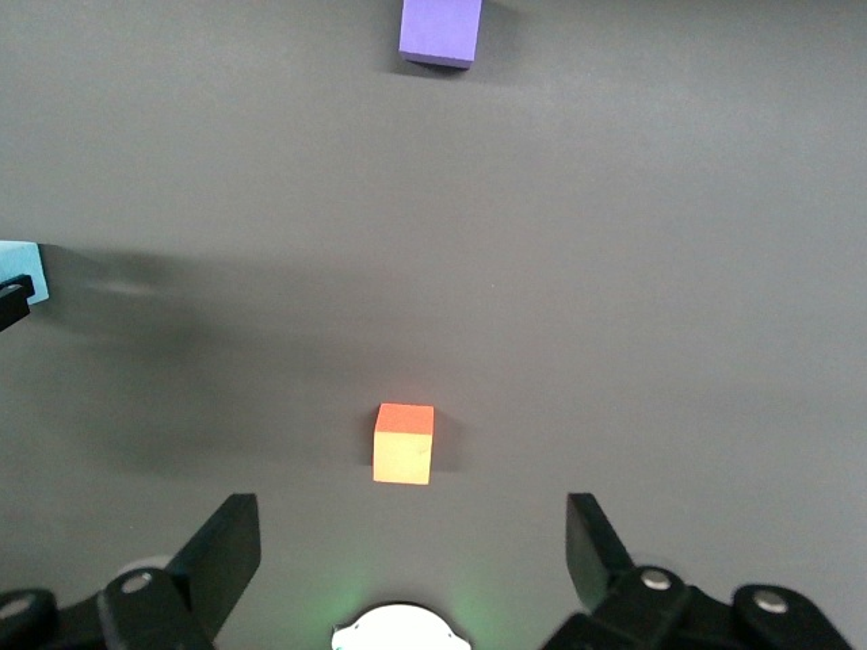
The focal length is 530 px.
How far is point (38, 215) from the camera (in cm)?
52.7
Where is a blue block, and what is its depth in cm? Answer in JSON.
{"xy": [18, 270], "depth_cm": 50.2}
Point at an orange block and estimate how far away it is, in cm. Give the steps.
Pixel: (404, 442)
Edge pixels: (400, 484), (405, 404)
Span in pixels = sqrt((405 - 400)**2 + (484 - 404)**2) = 80 px
True span ~ 8.6 cm
Distance = focal length * true span / span in pixels = 530 * 8.6 / 80 = 57.0 cm
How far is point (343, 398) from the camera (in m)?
0.592
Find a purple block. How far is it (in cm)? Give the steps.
Pixel: (439, 30)
Edge pixels: (400, 27), (478, 35)
Span in pixels = sqrt((478 - 400)**2 + (35 - 27)**2) = 78 px
True span ~ 6.3 cm
Distance = focal length * true span / span in pixels = 530 * 6.3 / 78 = 42.8 cm
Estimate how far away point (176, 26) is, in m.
0.468
